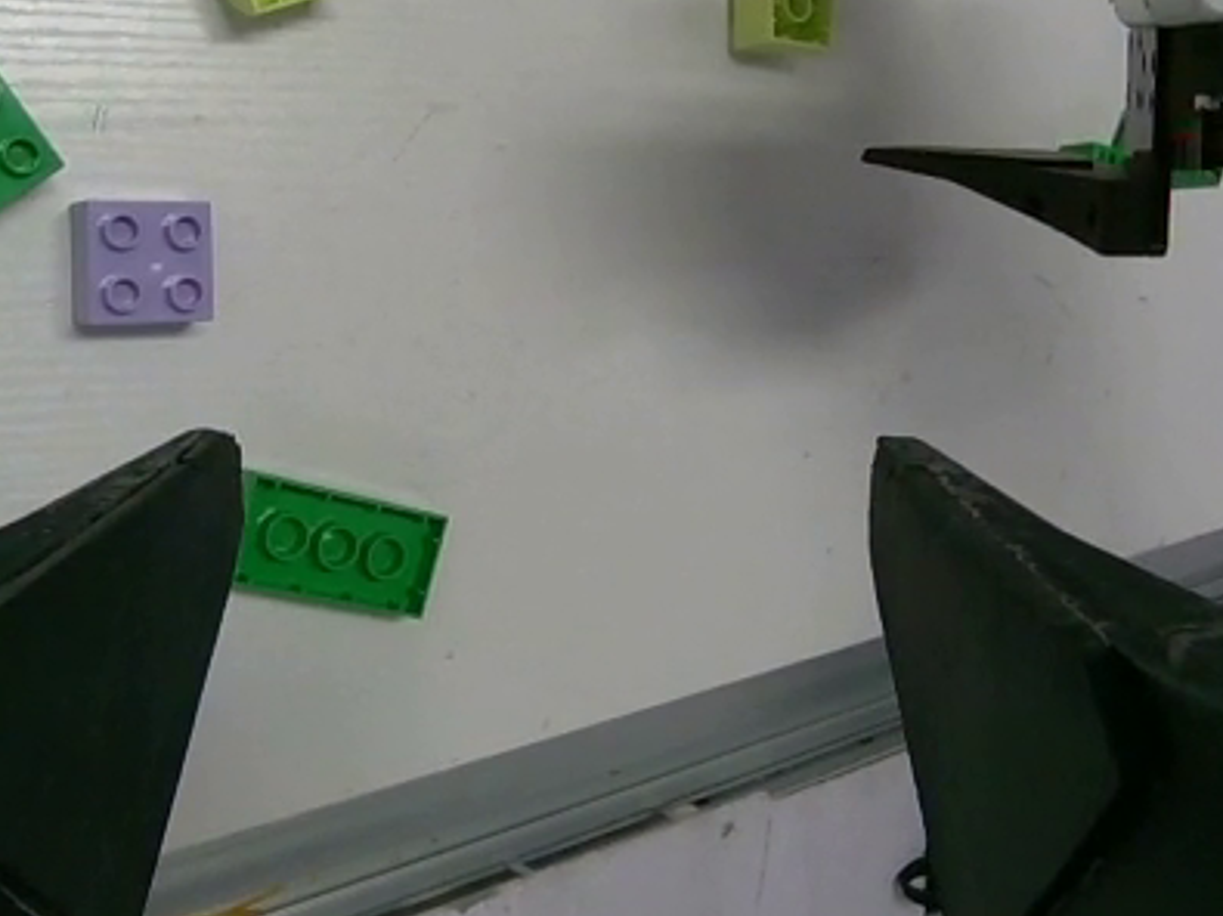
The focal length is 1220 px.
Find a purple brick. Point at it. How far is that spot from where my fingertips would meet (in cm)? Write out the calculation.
Where the fingertips would meet: pixel (549, 461), depth ≈ 14.9 cm
Purple brick: pixel (143, 258), depth ≈ 31.0 cm
Ahead = object depth - fingertip depth = 31.0 - 14.9 = 16.1 cm
Right of the fingertips ≈ -10.9 cm
Down from the fingertips ≈ -3.4 cm
Straight-line distance = √(ahead² + right² + down²) = √(16.1² + (-10.9)² + (-3.4)²) = 19.7 cm
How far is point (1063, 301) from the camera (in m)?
0.570
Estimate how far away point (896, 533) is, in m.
0.136
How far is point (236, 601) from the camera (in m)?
0.344
